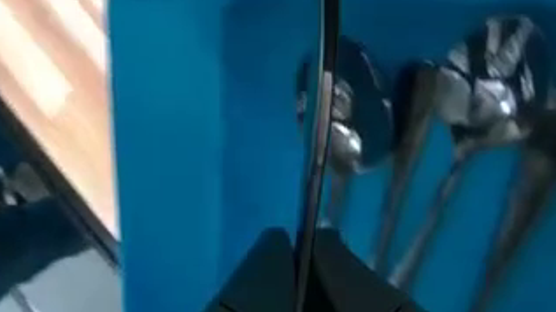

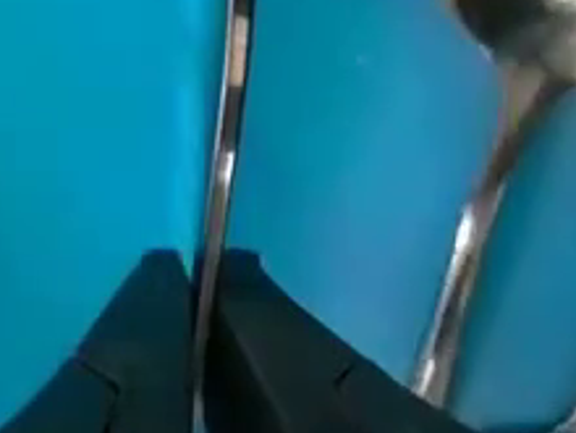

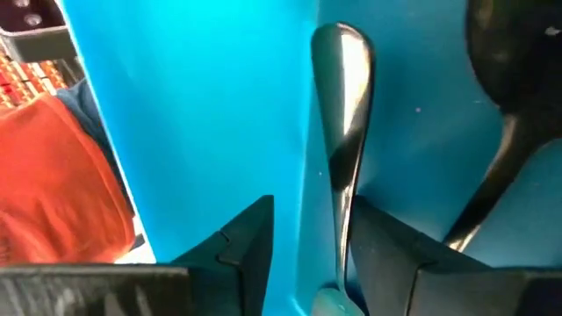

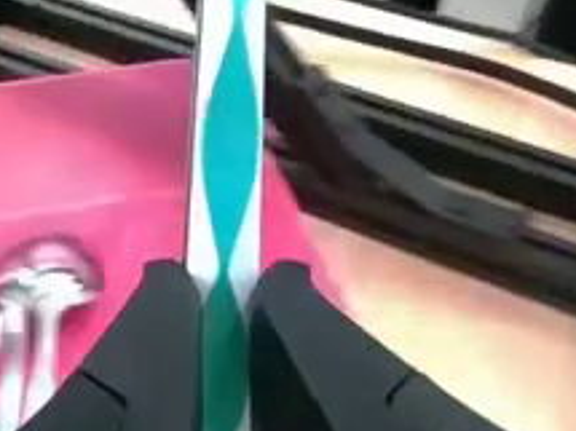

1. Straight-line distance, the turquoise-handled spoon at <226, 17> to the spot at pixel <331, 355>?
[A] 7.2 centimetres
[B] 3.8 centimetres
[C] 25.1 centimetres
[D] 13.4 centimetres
B
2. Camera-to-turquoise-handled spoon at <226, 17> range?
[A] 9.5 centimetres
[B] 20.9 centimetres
A
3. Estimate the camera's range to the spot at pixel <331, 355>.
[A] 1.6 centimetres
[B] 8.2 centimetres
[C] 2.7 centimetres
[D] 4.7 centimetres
B
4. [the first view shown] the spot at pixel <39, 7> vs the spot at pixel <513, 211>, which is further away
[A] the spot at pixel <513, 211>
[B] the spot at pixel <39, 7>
B
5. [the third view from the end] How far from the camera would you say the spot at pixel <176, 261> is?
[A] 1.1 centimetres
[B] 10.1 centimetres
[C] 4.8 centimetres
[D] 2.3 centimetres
B
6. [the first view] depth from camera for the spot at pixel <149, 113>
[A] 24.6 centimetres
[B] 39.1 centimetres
A
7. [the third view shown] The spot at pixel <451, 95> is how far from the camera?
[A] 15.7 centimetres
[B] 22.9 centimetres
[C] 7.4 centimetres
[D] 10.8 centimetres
C
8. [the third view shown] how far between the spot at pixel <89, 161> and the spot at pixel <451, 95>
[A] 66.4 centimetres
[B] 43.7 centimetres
A
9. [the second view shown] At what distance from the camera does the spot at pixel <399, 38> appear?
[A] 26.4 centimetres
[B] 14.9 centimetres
B
